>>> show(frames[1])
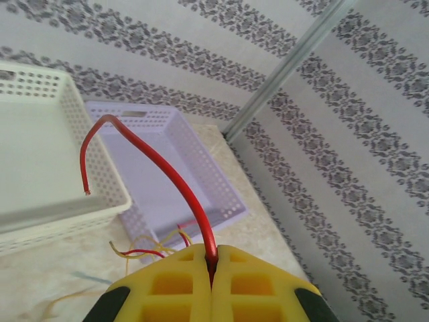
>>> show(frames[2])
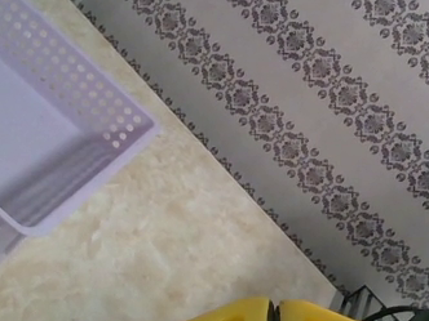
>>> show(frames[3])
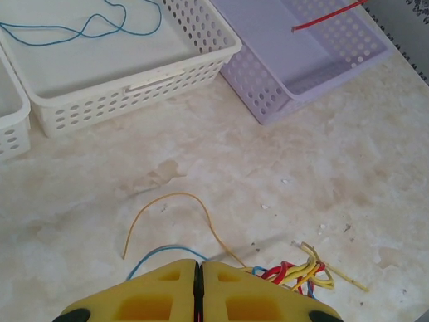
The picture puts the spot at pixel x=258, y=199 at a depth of 40.8 cm.
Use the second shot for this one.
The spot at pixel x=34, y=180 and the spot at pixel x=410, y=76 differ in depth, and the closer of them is the spot at pixel x=34, y=180.
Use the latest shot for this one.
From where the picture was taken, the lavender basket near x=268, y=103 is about 43.0 cm away.
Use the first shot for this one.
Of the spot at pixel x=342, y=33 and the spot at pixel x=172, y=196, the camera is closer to the spot at pixel x=172, y=196.
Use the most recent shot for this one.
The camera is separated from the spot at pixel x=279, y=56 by 54.7 cm.
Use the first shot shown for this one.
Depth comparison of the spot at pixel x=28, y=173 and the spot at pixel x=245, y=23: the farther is the spot at pixel x=245, y=23.
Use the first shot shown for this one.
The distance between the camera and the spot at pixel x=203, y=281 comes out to 6.6 cm.
